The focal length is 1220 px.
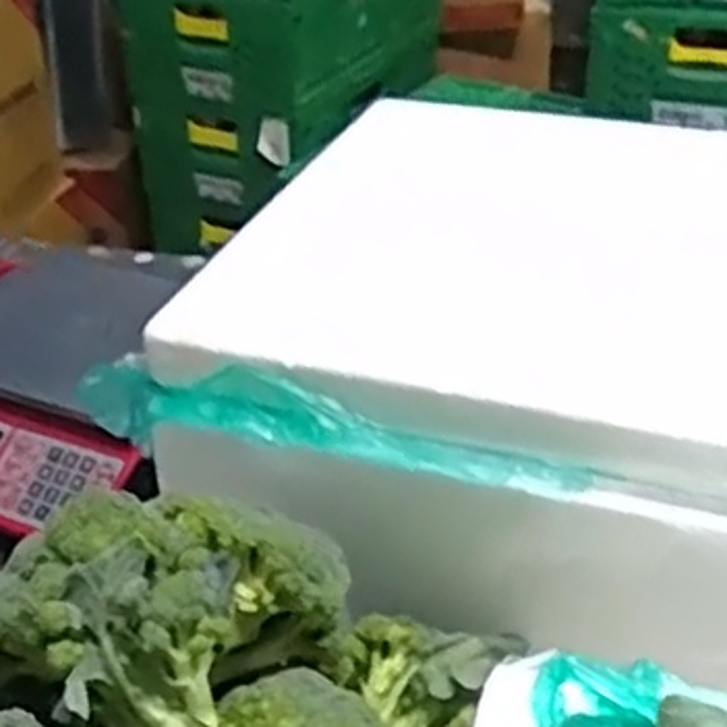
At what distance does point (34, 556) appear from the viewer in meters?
0.57

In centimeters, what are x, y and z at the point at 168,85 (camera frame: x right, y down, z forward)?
(-36.5, -51.0, 236.6)

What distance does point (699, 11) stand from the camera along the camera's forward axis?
202.6 centimetres

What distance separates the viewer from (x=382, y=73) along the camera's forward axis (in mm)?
2536

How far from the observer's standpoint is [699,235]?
35.85 inches

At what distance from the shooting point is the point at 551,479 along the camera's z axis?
692mm

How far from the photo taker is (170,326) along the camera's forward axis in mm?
785

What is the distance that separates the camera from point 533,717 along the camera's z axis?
1.747 feet

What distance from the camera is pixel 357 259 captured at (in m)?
0.90

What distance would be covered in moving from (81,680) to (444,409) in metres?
0.28

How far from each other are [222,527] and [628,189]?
0.45 metres

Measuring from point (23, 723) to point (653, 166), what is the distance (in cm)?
63.6

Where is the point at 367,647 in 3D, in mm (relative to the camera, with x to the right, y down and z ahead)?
(2, 172, 728)

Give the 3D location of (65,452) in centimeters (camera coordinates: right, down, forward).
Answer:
(-24.9, 7.5, 101.3)

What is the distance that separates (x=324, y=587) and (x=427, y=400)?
0.452ft

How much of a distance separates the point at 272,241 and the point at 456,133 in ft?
0.61

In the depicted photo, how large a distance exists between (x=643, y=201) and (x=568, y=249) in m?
0.07

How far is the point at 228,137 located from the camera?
2430 mm
